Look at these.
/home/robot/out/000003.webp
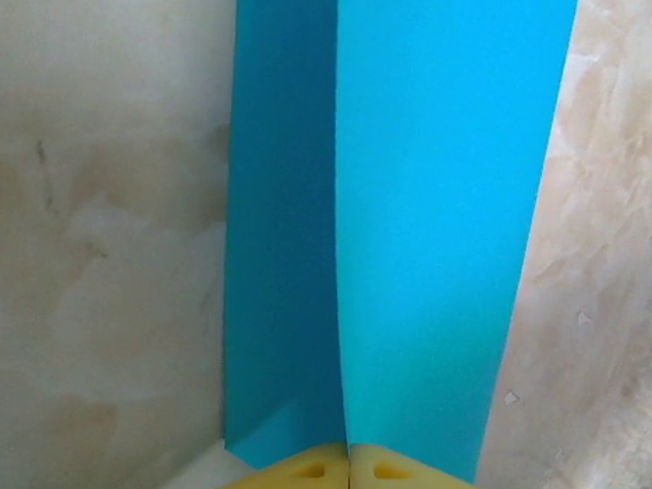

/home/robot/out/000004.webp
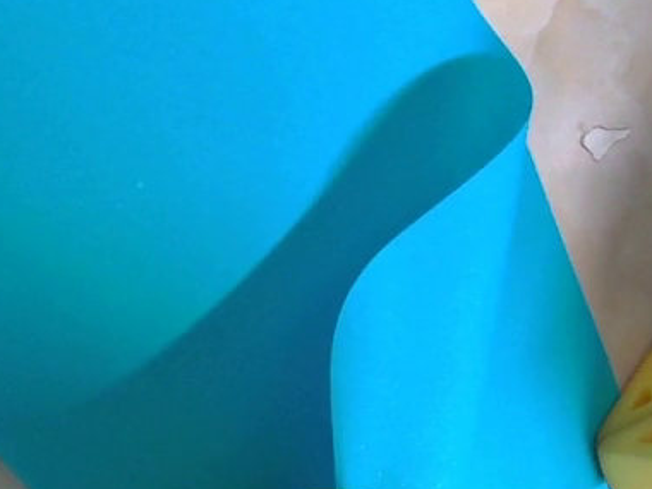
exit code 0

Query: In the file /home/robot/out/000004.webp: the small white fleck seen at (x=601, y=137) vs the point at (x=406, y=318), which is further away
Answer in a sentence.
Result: From the camera's viewpoint, the farther of the small white fleck seen at (x=601, y=137) and the point at (x=406, y=318) is the small white fleck seen at (x=601, y=137).
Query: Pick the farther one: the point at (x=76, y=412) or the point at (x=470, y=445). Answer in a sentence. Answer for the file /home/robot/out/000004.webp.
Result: Comparing the point at (x=76, y=412) with the point at (x=470, y=445), the object at greater depth is the point at (x=470, y=445).
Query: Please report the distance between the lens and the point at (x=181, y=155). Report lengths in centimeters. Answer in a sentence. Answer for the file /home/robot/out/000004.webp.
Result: From the lens, the point at (x=181, y=155) is about 8.8 centimeters away.
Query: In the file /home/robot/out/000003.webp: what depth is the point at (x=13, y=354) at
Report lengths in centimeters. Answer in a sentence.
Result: The camera is separated from the point at (x=13, y=354) by 7.2 centimeters.
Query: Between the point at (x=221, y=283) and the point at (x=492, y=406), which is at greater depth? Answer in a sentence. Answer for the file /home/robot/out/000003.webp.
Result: Seen from the camera, of the point at (x=221, y=283) and the point at (x=492, y=406) the further one is the point at (x=492, y=406).
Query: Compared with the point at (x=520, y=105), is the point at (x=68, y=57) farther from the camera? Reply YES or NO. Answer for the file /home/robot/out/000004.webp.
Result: NO
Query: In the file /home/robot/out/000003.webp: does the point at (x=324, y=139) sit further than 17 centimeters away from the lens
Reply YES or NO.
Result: NO
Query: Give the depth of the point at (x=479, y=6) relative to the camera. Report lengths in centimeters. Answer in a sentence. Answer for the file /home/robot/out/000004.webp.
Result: The camera's distance to the point at (x=479, y=6) comes out to 11.7 centimeters.
